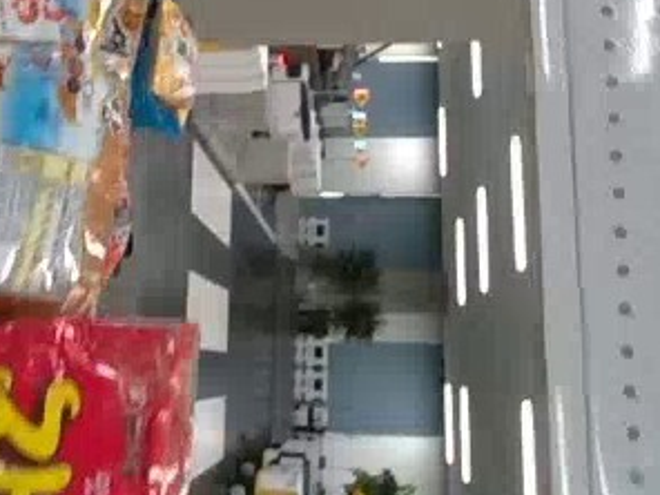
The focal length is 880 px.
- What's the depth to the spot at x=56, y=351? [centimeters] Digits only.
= 34.5
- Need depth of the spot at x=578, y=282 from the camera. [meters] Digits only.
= 0.377
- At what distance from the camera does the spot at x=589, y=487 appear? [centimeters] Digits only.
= 36.8
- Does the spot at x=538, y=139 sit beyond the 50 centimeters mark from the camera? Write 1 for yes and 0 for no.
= 0
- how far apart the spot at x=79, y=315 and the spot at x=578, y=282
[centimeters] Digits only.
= 20.8
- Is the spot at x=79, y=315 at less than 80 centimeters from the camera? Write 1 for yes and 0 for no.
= 1
